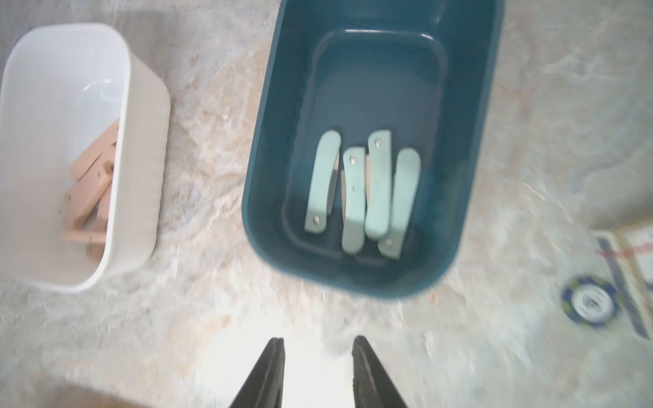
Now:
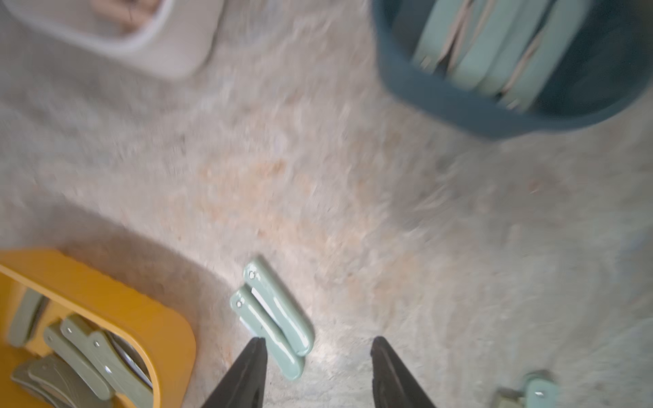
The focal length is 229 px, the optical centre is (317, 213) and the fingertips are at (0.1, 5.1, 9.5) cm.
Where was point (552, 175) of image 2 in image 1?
[446, 284]
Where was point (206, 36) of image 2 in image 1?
[151, 232]
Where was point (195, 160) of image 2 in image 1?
[160, 327]
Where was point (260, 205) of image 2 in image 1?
[217, 356]
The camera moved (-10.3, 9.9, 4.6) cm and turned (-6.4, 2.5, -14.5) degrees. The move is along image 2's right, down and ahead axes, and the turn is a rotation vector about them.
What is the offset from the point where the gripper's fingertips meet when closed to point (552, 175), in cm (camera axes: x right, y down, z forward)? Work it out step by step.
Match in image 1: (446, 284)
Lens distortion: small
Corrected for the turn = (446, 284) rotated by (6.4, -2.5, 14.5) degrees = (412, 283)
Disparity in x = 412 − 552 = -140 px
Pixels from centre = 412 − 317 = 95 px
Depth = (focal length × move right − pixels from centre × move ahead) ÷ disparity = (229 × (-10.3) − 95 × 4.6) ÷ (-140) = (-2358.7 − 437) ÷ (-140) = -2795.7 ÷ (-140) = 20.0 cm
Right of the camera ≈ 20.6 cm
Down from the camera ≈ -3.1 cm
Offset = (right, down, depth) − fingertips = (20.6, -3.1, 20.0) − (0.1, 5.1, 9.5) = (20.5, -8.2, 10.5) cm
Between the fingers? no
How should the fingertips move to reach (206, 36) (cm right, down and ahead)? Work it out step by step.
Match in image 1: (151, 232)
Lens distortion: small, but non-square pixels can throw off triangulation
Depth ≈ 21.5 cm
Right of the camera ≈ -10.4 cm
Down from the camera ≈ -15.5 cm
Offset = (right, down, depth) − fingertips = (-10.4, -15.5, 21.5) − (0.1, 5.1, 9.5) = (-10.5, -20.6, 12.0) cm
Between the fingers? no
